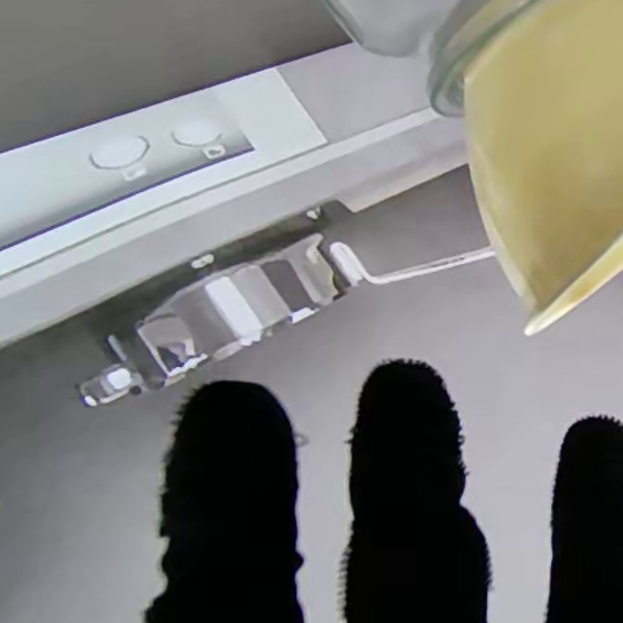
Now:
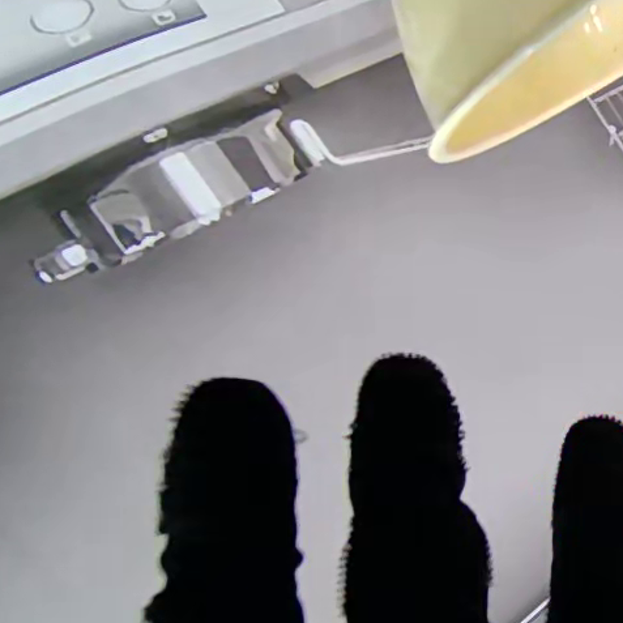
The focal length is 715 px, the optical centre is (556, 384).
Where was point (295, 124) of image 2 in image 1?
[335, 247]
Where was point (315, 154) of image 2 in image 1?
[353, 275]
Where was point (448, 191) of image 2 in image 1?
[485, 309]
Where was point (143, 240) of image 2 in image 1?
[186, 363]
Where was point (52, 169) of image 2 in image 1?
[103, 295]
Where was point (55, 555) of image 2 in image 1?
out of view
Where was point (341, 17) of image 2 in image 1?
[380, 146]
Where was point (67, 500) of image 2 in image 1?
out of view
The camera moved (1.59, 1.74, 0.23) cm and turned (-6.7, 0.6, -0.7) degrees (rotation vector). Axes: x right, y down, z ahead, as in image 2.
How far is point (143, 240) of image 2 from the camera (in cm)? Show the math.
Same point in image 1: (186, 363)
Lens distortion: small
With the camera's turn undone = (186, 363) rotated by (6.7, -0.6, 0.7) degrees = (173, 274)
Disparity in y = 274 - 240 = 34 px
Pixels from centre = 274 - 384 = -110 px
Depth = (focal length * move down - pixels from centre * move ahead) / disparity = (715 * 1.74 - (-110) * 0.23) / 34 = (1244.1 - (-25.3)) / 34 = 1269.4 / 34 = 37.3 cm
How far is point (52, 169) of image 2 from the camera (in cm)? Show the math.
Same point in image 1: (103, 295)
Lens distortion: too large to triangulate
Estimated depth: about 36.8 cm
